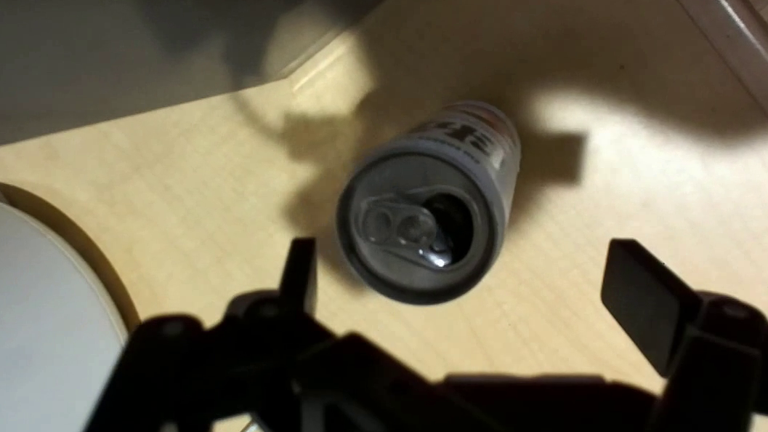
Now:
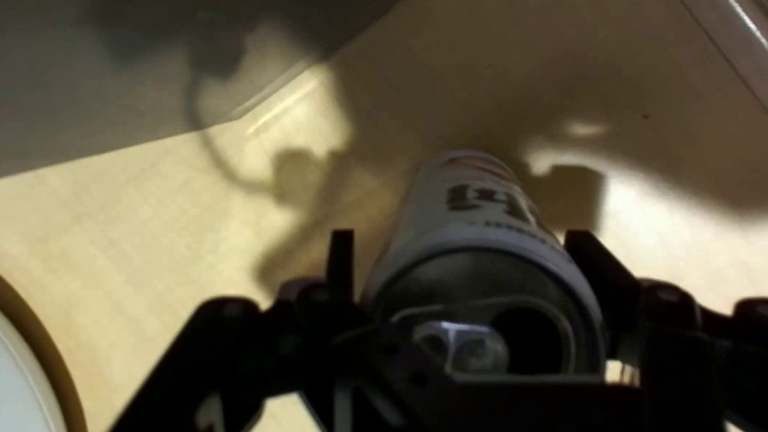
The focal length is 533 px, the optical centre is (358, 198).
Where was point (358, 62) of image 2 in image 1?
[378, 26]
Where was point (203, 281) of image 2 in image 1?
[247, 219]
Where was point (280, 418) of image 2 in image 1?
hidden
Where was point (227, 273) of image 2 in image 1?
[267, 212]
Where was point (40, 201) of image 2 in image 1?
[104, 154]
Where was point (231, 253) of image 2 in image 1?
[270, 194]
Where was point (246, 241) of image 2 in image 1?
[283, 184]
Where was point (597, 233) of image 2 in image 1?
[581, 168]
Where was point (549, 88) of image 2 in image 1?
[541, 44]
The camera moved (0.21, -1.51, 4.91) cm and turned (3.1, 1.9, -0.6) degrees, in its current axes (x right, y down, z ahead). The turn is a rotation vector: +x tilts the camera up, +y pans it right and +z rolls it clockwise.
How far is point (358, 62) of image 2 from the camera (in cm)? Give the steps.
Same point in image 1: (378, 26)
Lens distortion: small
Without the rotation = (378, 26) rotated by (-3.1, -1.9, 0.6) degrees = (362, 58)
Disparity in x = 362 - 358 = 4 px, too small to triangulate
Depth ≈ 25.9 cm
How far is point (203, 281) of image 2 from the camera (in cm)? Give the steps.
Same point in image 1: (247, 219)
Lens distortion: small
Without the rotation = (247, 219) rotated by (-3.1, -1.9, 0.6) degrees = (228, 247)
Disparity in y = 247 - 281 = -34 px
Pixels from centre = 247 - 198 = 49 px
Depth = (focal length * move down - pixels from centre * move ahead) / disparity = (533 * (-1.51) - 49 * 4.91) / (-34) = (-804.83 - 240.59) / (-34) = -1045.42 / (-34) = 30.7 cm
